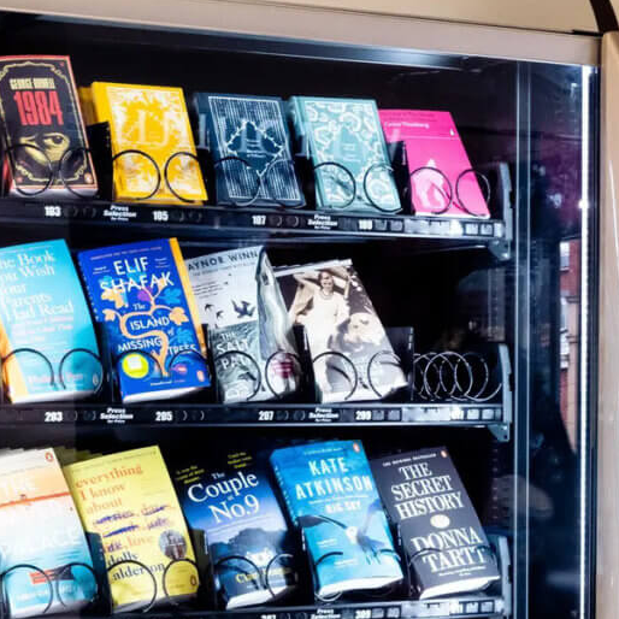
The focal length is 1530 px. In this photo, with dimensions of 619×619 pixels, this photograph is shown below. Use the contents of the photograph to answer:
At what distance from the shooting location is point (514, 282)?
2637mm

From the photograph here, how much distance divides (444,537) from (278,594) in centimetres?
34

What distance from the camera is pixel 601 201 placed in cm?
251

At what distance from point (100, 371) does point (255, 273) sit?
0.34m

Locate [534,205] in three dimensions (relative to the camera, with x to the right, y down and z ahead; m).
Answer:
(0.39, -0.18, 2.65)

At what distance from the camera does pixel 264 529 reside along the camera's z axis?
2606mm

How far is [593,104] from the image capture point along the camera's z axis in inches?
101

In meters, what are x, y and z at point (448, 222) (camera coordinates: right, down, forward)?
(0.23, -0.14, 2.55)

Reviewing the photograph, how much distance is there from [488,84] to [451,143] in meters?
0.13

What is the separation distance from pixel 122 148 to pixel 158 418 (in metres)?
0.45

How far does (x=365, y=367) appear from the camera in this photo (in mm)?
2659

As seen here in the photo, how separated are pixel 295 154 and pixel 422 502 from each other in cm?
66

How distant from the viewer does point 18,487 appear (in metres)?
2.44

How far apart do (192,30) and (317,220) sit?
0.37 metres

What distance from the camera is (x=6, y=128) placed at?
238 centimetres

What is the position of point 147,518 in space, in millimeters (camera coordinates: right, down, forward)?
(-266, 344, 2514)

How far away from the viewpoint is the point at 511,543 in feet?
8.73

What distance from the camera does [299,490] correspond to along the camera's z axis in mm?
2673
